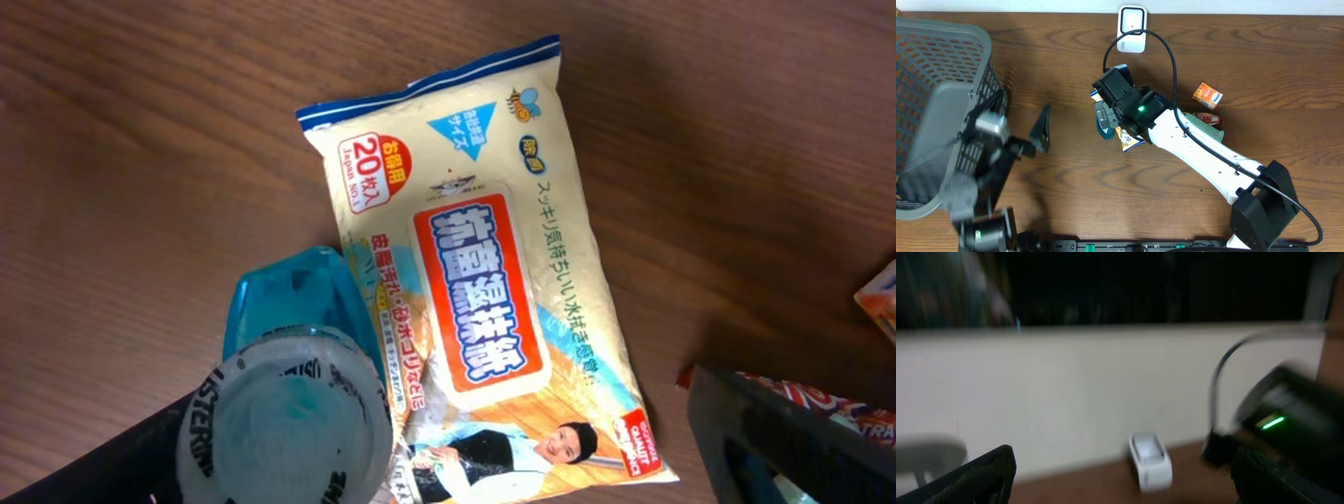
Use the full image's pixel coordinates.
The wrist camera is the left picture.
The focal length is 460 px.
How far is the bottle @ (298, 400) away from the spot at pixel (615, 418)? Approximately 16.9 centimeters
Give me the depth of the bottle @ (298, 400). Approximately 7.4 centimeters
Distance of the spot at pixel (139, 286) from camera < 10 centimeters? (yes/no) No
What distance separates the spot at pixel (420, 338) from the spot at pixel (368, 72)? Approximately 15.1 centimeters
How far from the camera would you say the spot at pixel (550, 319) is? Approximately 20.7 centimeters
Let me know the depth of the spot at pixel (420, 338). Approximately 20.6 centimeters
The spot at pixel (368, 72) vs the spot at pixel (615, 418): is the first one nearer the camera? (yes/no) No
So how far away from us is the spot at pixel (86, 243) in this picture? Approximately 23.5 centimeters
